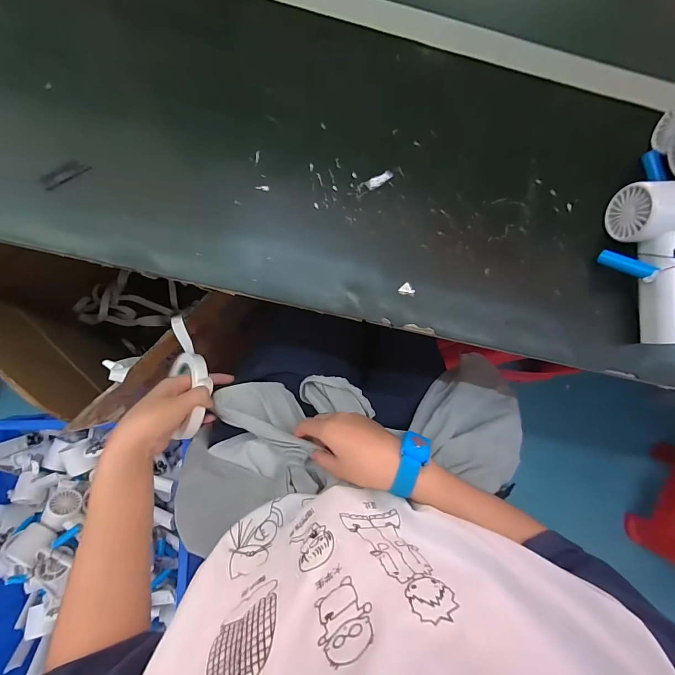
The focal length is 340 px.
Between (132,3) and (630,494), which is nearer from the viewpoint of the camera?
(132,3)

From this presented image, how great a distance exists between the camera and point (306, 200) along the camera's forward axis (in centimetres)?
33.6

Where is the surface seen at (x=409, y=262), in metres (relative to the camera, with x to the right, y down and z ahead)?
(0.071, -0.075, 0.339)

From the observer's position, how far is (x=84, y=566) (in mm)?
300

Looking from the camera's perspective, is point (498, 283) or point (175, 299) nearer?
point (498, 283)

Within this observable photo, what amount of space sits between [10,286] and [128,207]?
1.758ft

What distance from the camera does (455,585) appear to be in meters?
0.222

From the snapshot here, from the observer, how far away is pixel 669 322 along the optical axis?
0.326 metres

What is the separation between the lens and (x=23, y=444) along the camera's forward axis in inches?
31.54

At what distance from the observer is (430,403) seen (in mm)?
492

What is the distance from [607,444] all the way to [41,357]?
5.313 ft

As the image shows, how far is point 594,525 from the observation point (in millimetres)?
1374

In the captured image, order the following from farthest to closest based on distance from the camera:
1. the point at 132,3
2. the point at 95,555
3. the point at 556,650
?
the point at 132,3, the point at 95,555, the point at 556,650

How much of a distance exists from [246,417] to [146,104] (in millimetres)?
341

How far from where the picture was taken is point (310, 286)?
33.6 cm

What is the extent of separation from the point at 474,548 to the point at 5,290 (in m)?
0.860

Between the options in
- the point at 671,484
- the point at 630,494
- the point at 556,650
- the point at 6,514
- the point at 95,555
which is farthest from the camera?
the point at 630,494

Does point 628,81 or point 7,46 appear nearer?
point 7,46

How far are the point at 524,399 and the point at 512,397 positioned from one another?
0.973 m

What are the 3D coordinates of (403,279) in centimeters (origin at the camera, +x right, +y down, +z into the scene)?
(6.6, -5.7, 33.8)

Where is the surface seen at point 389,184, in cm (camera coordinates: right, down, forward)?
(5.2, -15.5, 34.4)

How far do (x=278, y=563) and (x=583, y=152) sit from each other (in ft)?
1.690

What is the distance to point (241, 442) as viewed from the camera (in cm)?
43.8
